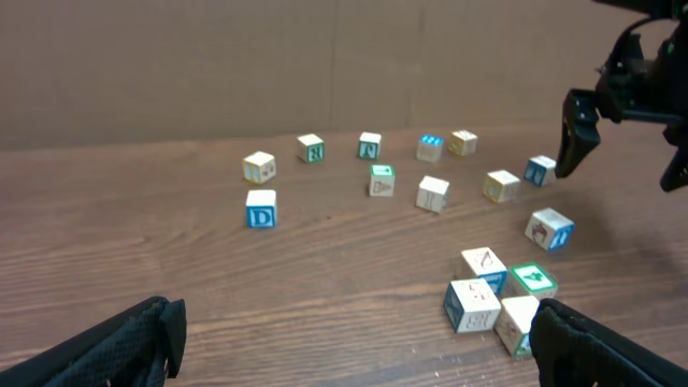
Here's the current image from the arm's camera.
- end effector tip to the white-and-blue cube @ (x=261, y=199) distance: 29.8 centimeters.
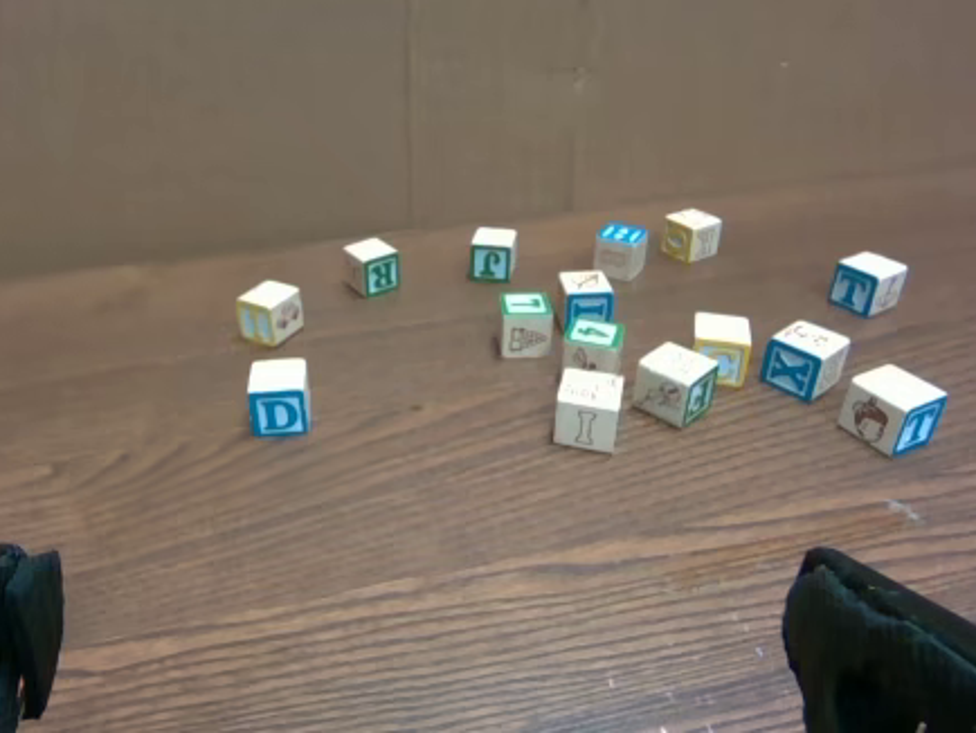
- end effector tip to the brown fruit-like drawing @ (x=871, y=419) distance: 35.9 centimeters.
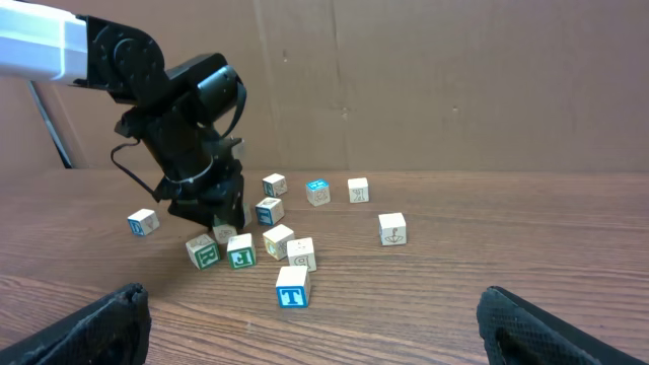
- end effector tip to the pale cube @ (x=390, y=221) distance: 32.8 centimeters.
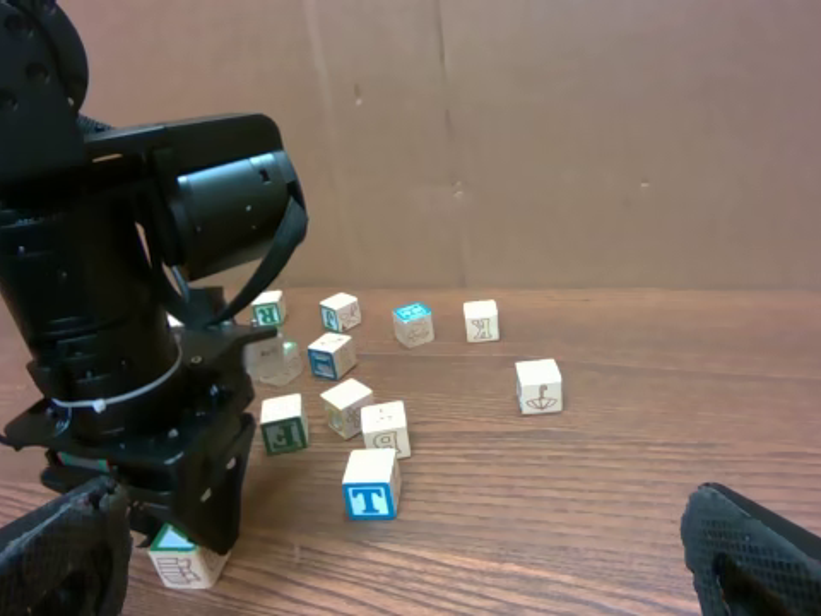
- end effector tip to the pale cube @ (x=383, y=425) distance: 29.0 centimeters.
